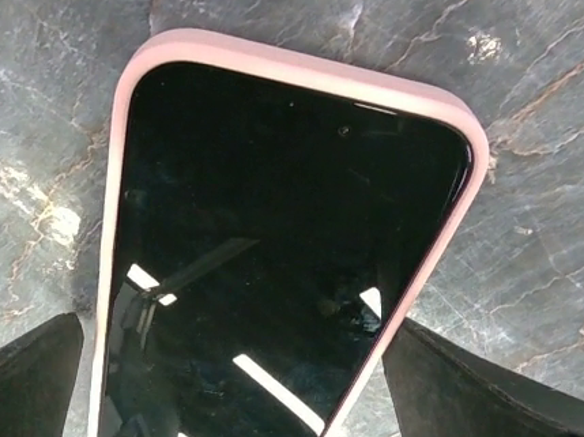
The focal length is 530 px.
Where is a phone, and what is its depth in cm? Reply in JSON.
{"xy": [289, 188], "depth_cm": 11.4}
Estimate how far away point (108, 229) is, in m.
0.12
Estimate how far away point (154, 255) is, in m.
0.13
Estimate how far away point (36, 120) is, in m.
0.12
